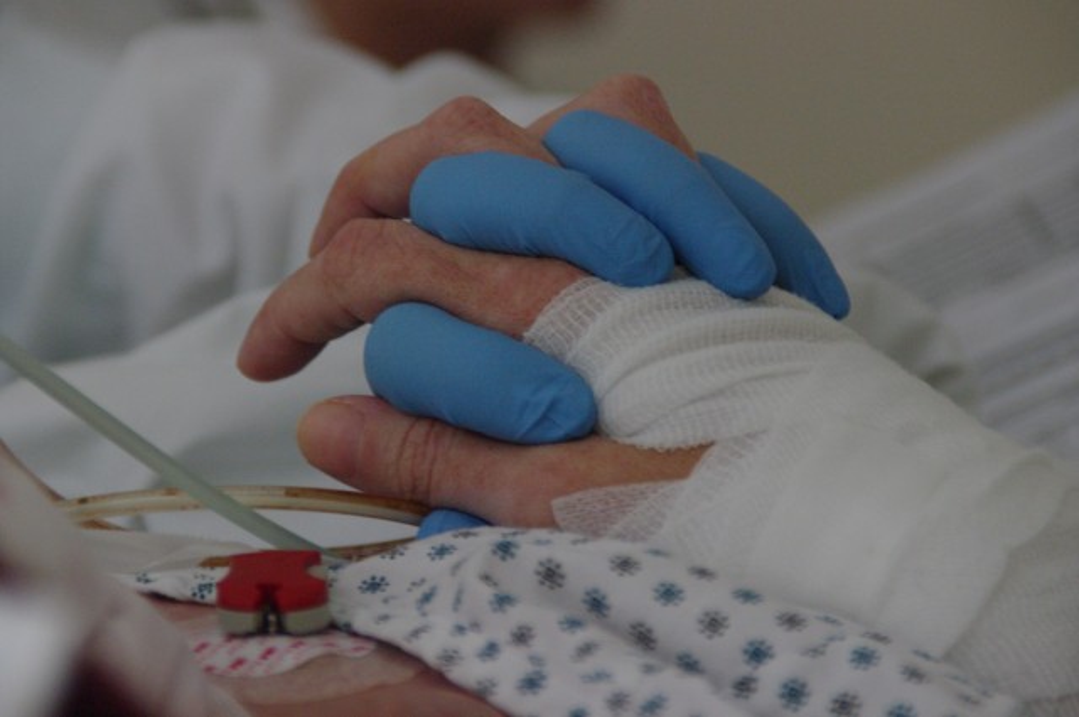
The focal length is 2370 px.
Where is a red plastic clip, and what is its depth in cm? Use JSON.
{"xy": [273, 593], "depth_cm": 52.4}
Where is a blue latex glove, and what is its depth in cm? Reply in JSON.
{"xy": [594, 233], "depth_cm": 58.7}
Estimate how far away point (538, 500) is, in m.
0.579
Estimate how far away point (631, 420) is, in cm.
57.2
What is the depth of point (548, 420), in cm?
57.8
